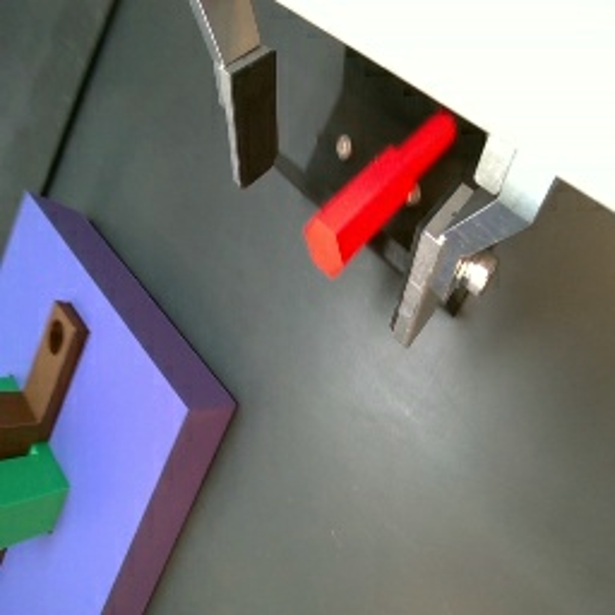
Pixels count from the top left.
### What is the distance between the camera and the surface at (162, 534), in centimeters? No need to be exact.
It's about 26cm away.

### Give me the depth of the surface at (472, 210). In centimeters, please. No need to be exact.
I'd say 10cm.

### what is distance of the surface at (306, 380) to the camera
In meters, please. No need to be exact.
Depth: 0.25m.

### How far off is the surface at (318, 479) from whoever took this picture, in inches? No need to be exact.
Estimated at 9in.

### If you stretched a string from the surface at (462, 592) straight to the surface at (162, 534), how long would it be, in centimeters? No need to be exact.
roughly 19cm

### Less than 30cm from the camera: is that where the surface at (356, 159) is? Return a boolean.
true

